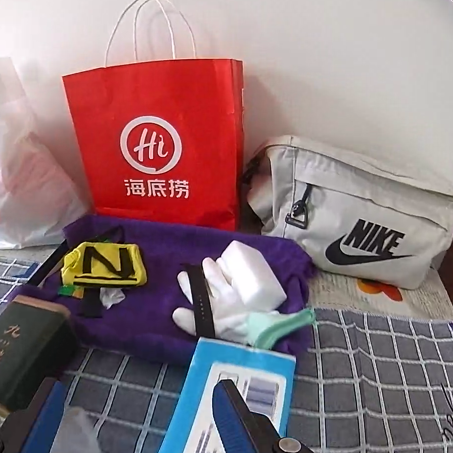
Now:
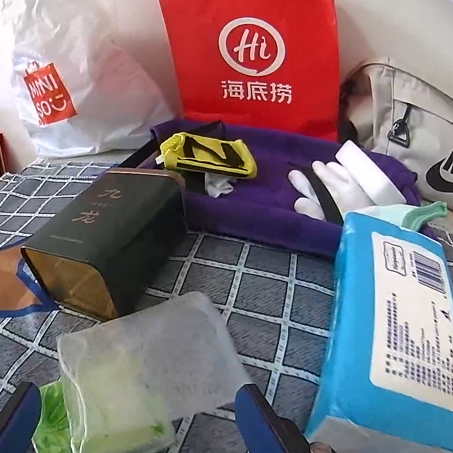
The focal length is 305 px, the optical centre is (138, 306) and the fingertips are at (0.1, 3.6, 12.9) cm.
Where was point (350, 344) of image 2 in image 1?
out of view
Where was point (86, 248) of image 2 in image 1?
out of view
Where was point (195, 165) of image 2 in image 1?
[89, 282]
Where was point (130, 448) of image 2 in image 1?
out of view
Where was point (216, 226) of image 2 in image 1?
[101, 343]
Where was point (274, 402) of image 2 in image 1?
out of view
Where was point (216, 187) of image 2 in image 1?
[109, 297]
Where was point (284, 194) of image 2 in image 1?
[170, 299]
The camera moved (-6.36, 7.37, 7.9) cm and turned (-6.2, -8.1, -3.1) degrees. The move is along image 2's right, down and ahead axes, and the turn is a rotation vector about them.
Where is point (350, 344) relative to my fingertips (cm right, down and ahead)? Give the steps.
In image 1: out of view, so can't triangulate
Estimated depth ~ 11.8 cm
Right of the camera ~ 10.0 cm
Down from the camera ~ 1.8 cm
From the fingertips = (right, down, depth) - fingertips = (10.0, 1.8, 11.8) - (0.1, 3.6, 12.9) = (9.9, -1.8, -1.1) cm
Would closing now pinch that exact spot? no
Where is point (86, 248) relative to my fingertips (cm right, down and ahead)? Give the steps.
In image 1: out of view, so can't triangulate
Estimated depth ~ 18.6 cm
Right of the camera = (x - centre x) * depth / focal length = (86 - 138) * 18.6 / 305 = -3.2 cm
Down from the camera = (y - centre y) * depth / focal length = (248 - 306) * 18.6 / 305 = -3.5 cm
From the fingertips = (right, down, depth) - fingertips = (-3.2, -3.5, 18.6) - (0.1, 3.6, 12.9) = (-3.3, -7.1, 5.7) cm
Would closing now pinch that exact spot? no
